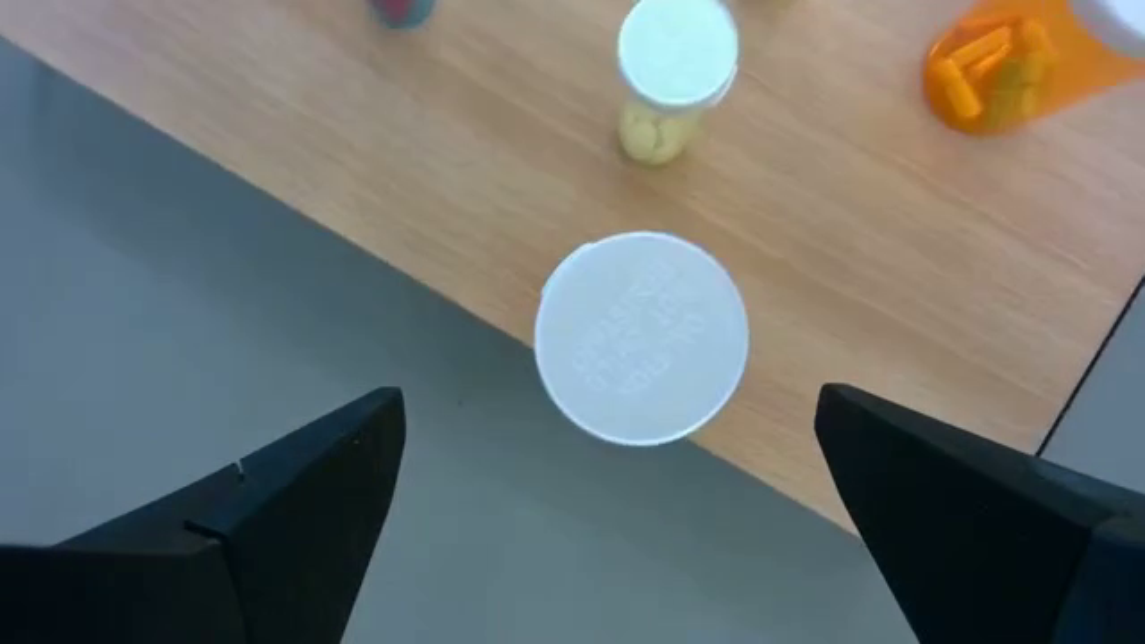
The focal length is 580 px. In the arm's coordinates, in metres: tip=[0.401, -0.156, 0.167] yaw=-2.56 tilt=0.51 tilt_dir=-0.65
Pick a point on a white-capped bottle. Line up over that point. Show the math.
White-capped bottle: pixel (643, 335)
Spot straight below the gripper: (626, 416)
Error right in the picture: about 0.005 m
Error up in the picture: about 0.016 m
Picture right, in the arm's axes = (cos(yaw), sin(yaw)) = (cos(-2.56), sin(-2.56)) = (-0.836, -0.549)
Picture up, in the arm's axes = (-sin(yaw), cos(yaw)) = (0.549, -0.836)
Move = error right * picture right + error up * picture up = 0.005 * (-0.836, -0.549) + 0.016 * (0.549, -0.836) = (0.005, -0.016) m
New position = tip + move = (0.401, -0.156) + (0.005, -0.016) = (0.406, -0.172) m
Length of the move = sqrt(0.005^2 + (-0.016)^2) = 0.017 m
Lined up already (within 0.02 m)? 0.017 < 0.02, so yes
